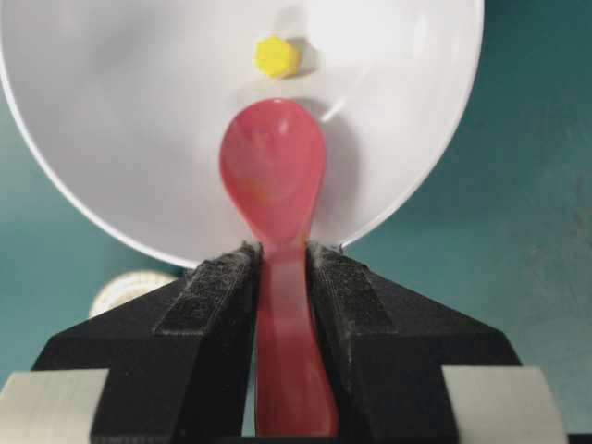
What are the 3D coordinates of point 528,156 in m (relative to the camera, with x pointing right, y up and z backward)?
(0.094, 0.029, -0.238)

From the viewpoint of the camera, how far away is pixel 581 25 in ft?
0.730

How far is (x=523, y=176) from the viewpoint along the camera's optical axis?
24.0 centimetres

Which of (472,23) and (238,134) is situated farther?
(238,134)

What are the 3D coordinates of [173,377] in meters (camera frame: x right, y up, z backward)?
(-0.016, -0.019, -0.080)

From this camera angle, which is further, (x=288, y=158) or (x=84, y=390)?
(x=288, y=158)

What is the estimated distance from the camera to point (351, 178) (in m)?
0.212

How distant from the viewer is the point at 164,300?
106mm

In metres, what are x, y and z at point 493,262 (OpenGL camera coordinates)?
(0.084, -0.013, -0.251)

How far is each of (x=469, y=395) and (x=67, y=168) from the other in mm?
171

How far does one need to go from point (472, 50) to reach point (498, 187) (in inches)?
3.29

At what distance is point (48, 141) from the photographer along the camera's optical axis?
0.207 meters

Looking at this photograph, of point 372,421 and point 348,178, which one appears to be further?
point 348,178

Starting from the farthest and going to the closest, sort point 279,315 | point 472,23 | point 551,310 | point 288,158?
point 551,310 → point 288,158 → point 472,23 → point 279,315

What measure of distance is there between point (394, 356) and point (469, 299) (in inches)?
7.35

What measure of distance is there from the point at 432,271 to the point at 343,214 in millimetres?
73

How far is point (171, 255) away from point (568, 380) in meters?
0.176

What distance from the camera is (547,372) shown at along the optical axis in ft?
0.845

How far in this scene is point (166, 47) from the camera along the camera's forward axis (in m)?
0.235

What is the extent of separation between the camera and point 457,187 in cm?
24.6

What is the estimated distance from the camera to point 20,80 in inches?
7.96

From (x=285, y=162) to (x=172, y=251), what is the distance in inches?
1.96

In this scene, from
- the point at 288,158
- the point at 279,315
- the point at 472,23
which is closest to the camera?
the point at 279,315
